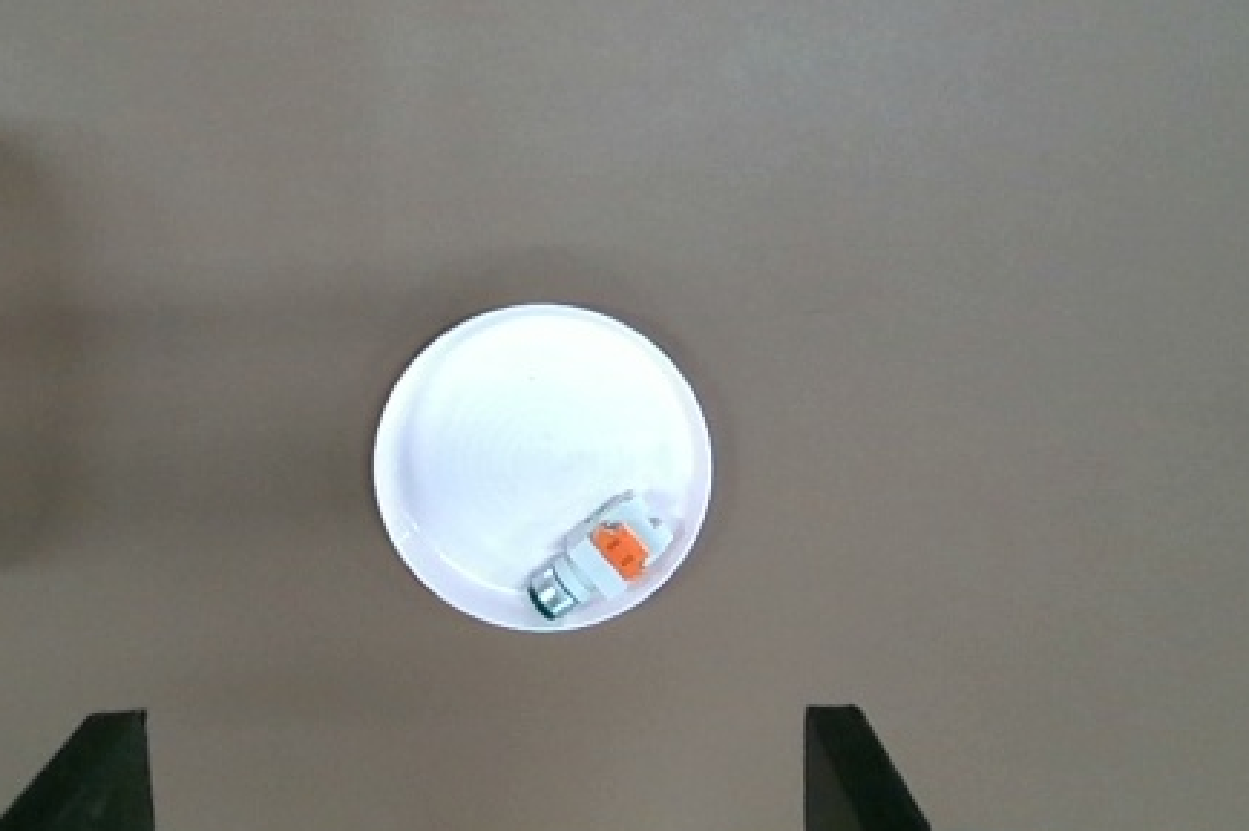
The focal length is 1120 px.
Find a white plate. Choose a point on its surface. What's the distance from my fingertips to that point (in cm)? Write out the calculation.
Where the fingertips would meet: pixel (477, 726), depth ≈ 16.4 cm
White plate: pixel (533, 415), depth ≈ 61.8 cm
Ahead = object depth - fingertip depth = 61.8 - 16.4 = 45.4 cm
Right of the fingertips ≈ 0.2 cm
Down from the fingertips ≈ -0.7 cm
Straight-line distance = √(ahead² + right² + down²) = √(45.4² + 0.2² + (-0.7)²) = 45.4 cm
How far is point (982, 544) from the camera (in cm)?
62.9
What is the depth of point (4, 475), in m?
0.632
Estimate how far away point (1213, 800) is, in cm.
64.8
